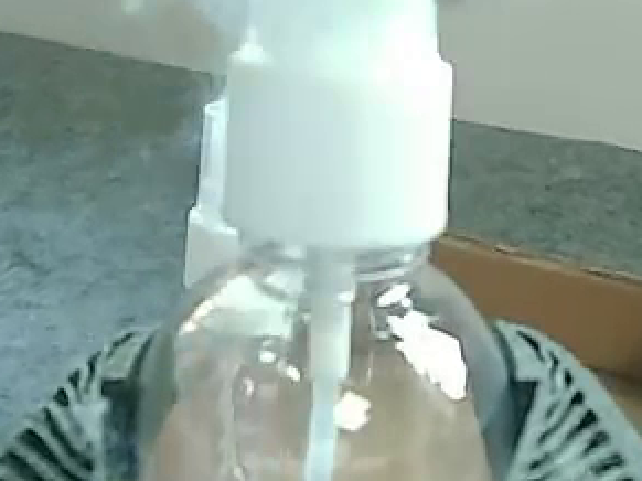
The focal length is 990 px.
(1) What depth does the camera see the spot at (497, 29) at?
Solution: About 483 millimeters
(2) Depth reading at the spot at (120, 473)?
Solution: About 105 millimeters
(3) What's the distance from my viewpoint to the spot at (362, 455)?
Solution: About 103 millimeters
(4) Estimate how far the spot at (120, 473) lies from the spot at (581, 332) in the physical scene.
Solution: About 266 millimeters
(5) In this image, which is closer: the spot at (572, 124) or the spot at (281, 464)?
Solution: The spot at (281, 464)
